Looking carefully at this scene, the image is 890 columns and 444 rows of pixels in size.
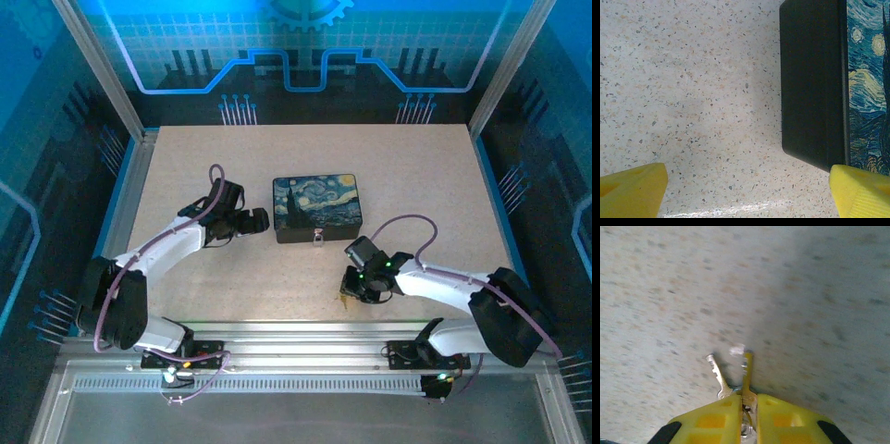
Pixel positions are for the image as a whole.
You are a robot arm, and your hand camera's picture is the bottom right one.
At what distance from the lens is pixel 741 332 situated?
8.0 cm

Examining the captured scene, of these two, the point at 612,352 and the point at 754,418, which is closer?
the point at 754,418

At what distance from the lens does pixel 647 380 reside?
4.98 inches

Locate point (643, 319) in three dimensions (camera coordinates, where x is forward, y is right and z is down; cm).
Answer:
(10.2, -6.0, -1.0)

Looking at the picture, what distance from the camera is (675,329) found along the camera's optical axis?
0.313 feet

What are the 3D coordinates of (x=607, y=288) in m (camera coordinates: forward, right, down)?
(0.104, -0.082, -0.028)

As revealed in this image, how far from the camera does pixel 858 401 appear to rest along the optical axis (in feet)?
0.234

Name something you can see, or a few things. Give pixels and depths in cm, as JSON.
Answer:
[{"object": "table", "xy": [817, 294], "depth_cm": 6.2}, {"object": "key", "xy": [746, 367], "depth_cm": 8.7}]

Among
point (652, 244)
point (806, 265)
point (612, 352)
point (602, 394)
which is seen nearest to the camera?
point (806, 265)

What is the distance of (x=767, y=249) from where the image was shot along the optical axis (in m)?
0.062

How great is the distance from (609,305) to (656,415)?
9.0 centimetres

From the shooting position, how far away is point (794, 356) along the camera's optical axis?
0.074 m

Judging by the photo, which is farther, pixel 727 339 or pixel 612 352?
pixel 612 352

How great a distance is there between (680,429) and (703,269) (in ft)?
0.203

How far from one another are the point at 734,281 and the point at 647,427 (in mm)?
159

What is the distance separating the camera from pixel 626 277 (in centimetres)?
9.4

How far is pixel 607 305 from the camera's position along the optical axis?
0.363 feet
